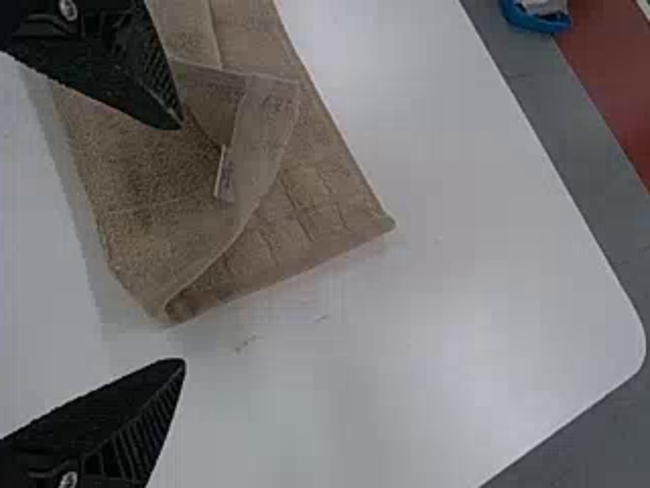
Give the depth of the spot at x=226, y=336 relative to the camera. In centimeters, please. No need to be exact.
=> 26 cm
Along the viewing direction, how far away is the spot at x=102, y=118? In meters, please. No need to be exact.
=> 0.28 m
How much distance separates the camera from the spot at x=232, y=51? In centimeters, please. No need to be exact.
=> 33 cm
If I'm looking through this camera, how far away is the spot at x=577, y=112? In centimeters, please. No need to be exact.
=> 174 cm
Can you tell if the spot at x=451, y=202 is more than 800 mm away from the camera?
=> no
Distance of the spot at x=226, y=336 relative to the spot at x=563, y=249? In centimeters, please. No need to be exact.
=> 28 cm
